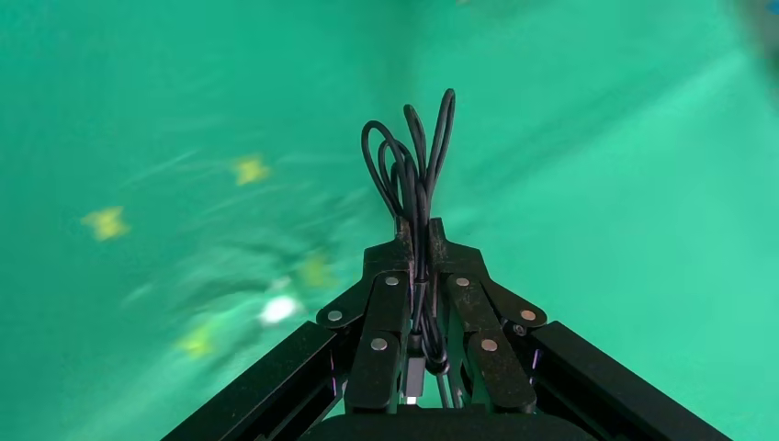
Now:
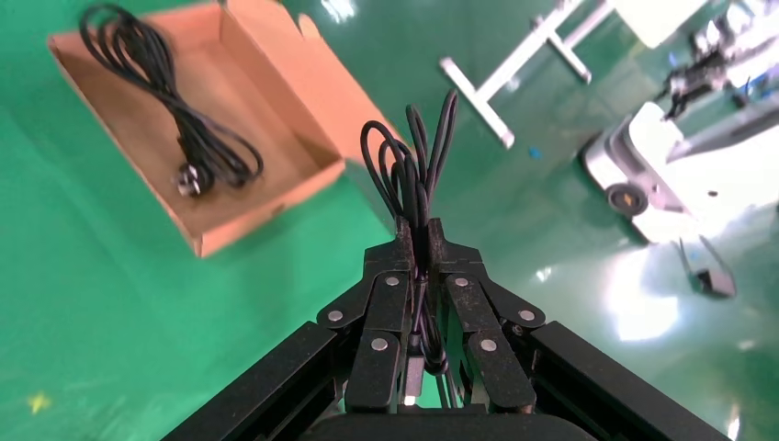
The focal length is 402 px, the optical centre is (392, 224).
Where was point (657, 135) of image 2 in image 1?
out of view
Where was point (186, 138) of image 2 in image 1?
out of view
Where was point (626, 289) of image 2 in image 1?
out of view
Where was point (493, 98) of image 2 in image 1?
out of view
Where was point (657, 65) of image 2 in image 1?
out of view
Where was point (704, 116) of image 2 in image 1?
out of view
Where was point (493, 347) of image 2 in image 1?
on the gripper
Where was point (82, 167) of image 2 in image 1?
out of view
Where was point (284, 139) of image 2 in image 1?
out of view
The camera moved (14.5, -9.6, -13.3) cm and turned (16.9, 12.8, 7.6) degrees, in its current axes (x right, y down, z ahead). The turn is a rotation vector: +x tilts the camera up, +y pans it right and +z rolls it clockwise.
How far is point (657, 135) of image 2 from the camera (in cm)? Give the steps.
Match in image 1: out of view, so can't triangulate
Estimated depth ~ 170.4 cm
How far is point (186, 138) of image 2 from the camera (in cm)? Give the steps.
Match in image 1: out of view, so can't triangulate
Estimated depth ~ 40.1 cm
